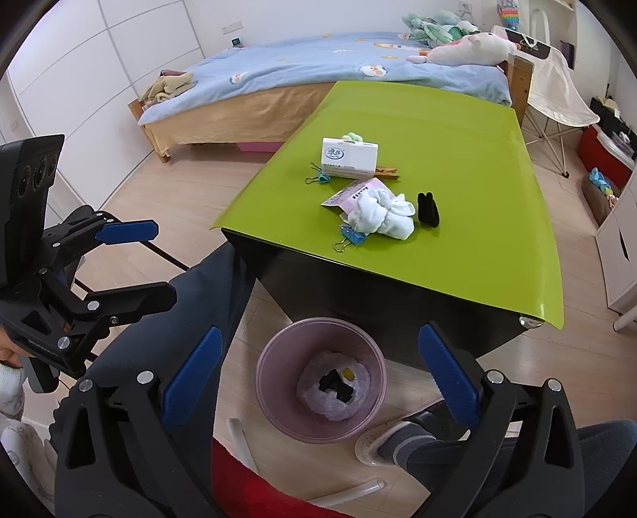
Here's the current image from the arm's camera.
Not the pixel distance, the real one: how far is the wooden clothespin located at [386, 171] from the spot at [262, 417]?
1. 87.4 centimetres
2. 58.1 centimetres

2

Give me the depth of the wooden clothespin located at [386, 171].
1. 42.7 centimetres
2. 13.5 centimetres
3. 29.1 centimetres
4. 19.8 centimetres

3

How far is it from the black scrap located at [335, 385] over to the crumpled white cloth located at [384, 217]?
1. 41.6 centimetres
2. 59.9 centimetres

1

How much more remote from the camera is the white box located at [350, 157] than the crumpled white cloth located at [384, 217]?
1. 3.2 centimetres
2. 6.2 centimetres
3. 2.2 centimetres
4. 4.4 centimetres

4

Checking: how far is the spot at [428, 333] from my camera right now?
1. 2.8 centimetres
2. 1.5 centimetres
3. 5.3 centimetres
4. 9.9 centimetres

4

